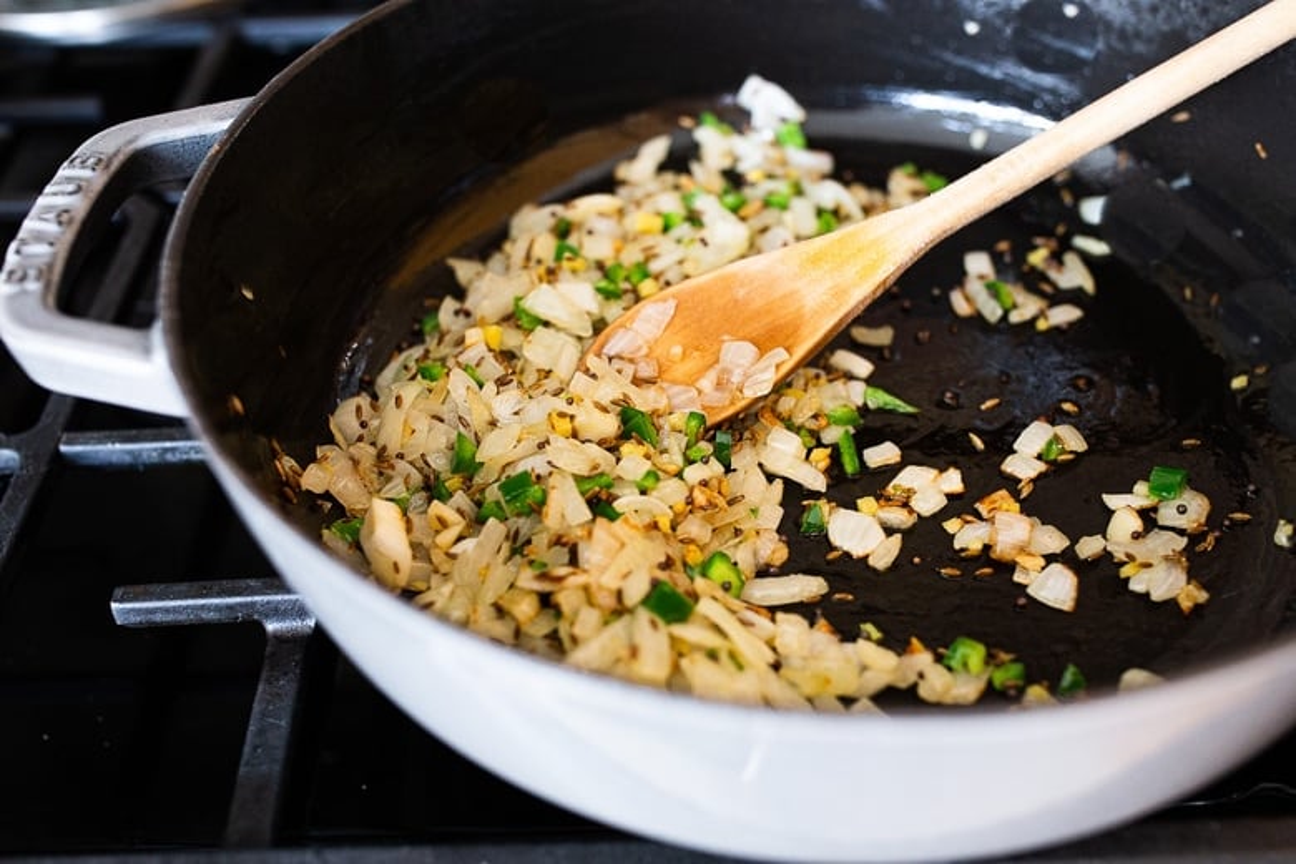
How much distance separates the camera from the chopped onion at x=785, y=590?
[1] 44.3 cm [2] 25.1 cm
1

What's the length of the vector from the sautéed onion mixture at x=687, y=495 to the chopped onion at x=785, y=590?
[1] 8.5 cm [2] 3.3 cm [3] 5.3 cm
2

